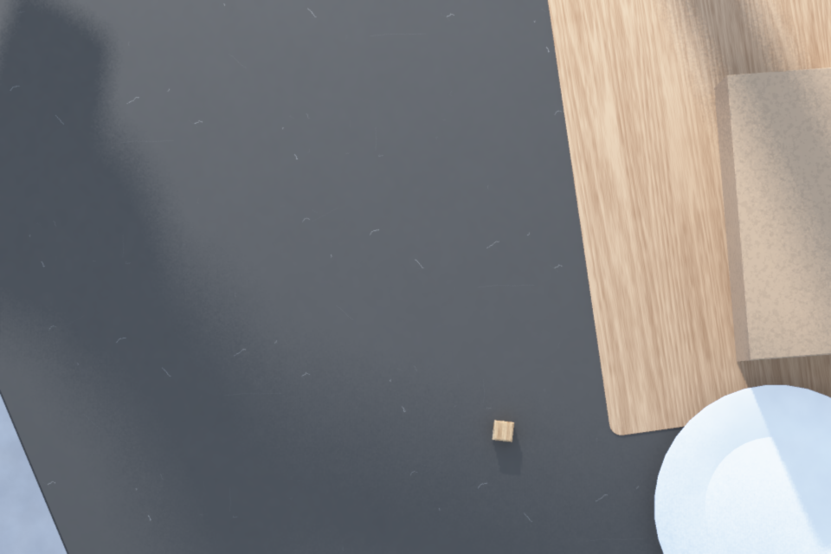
Query: Give me the depth of point (721, 414). Roughly is fine.
Result: 2.2m
Query: Give me the depth of the block @ (503, 430). Roughly is fine.
Result: 2.2m
Query: Give me the depth of point (685, 487). Roughly is fine.
Result: 2.2m
